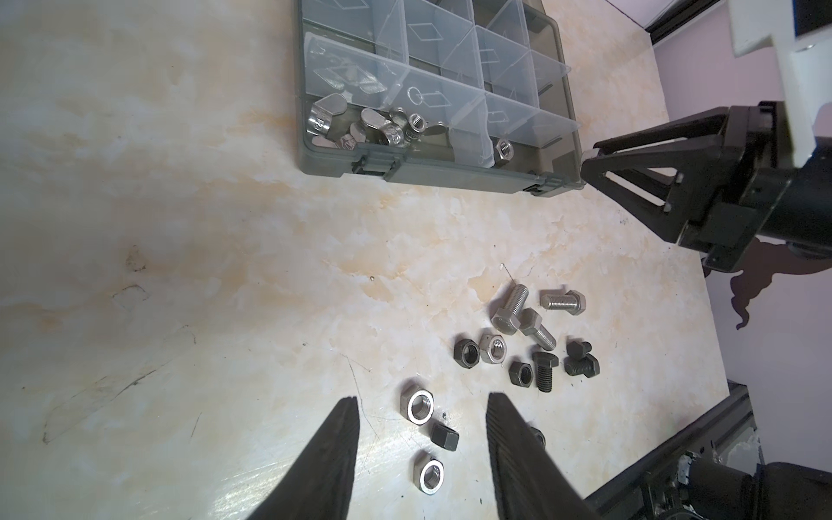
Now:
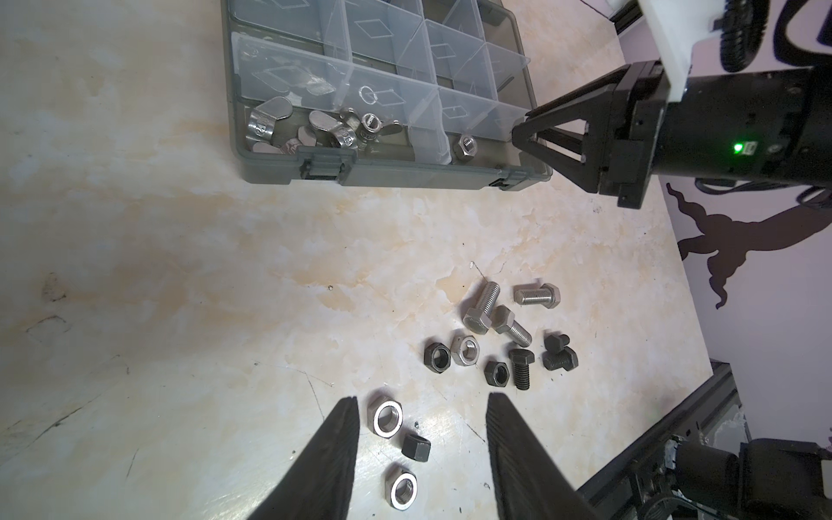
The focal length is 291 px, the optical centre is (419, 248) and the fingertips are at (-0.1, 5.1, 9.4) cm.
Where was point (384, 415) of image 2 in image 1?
[417, 403]
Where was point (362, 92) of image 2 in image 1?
[410, 92]
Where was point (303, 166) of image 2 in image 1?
[358, 161]
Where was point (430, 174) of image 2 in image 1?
[470, 176]
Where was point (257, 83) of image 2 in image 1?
[317, 80]
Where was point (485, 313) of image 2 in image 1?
[514, 314]
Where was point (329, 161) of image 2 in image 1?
[382, 158]
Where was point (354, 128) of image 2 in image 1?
[401, 126]
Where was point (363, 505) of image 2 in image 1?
[393, 486]
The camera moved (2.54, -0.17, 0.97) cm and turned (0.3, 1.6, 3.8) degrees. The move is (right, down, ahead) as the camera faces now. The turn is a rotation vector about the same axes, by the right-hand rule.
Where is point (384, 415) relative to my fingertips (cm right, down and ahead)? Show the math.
Match in image 1: (417, 403)
Lens distortion: small
Corrected for the turn = (417, 403) rotated by (-0.3, -1.6, -3.8) degrees = (419, 405)
Shift in x = 419 - 384 = 35 px
Pixels from centre = 419 - 419 = 0 px
Depth = (focal length × move right - pixels from centre × move ahead) / shift = (291 × 2.54 - 0 × 0.97) / 35 = (739.14 - 0) / 35 = 739.14 / 35 = 21.1 cm
Right of the camera ≈ -2.5 cm
Down from the camera ≈ 11.4 cm
From the fingertips = (right, down, depth) - fingertips = (-2.5, 11.4, 21.1) - (-0.1, 5.1, 9.4) = (-2.4, 6.3, 11.7) cm
Between the fingers? no
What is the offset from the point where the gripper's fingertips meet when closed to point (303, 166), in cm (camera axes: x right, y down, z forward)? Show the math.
Match in image 1: (358, 161)
Lens distortion: small
Corrected for the turn = (358, 161) rotated by (-0.3, -1.6, -3.8) degrees = (344, 167)
Shift in x = 344 - 303 = 41 px
Pixels from centre = 344 - 419 = -75 px
Depth = (focal length × move right - pixels from centre × move ahead) / shift = (291 × 2.54 - (-75) × 0.97) / 41 = (739.14 - (-72.75)) / 41 = 811.89 / 41 = 19.8 cm
Right of the camera ≈ -7.9 cm
Down from the camera ≈ -5.2 cm
From the fingertips = (right, down, depth) - fingertips = (-7.9, -5.2, 19.8) - (-0.1, 5.1, 9.4) = (-7.8, -10.3, 10.4) cm
Between the fingers? no
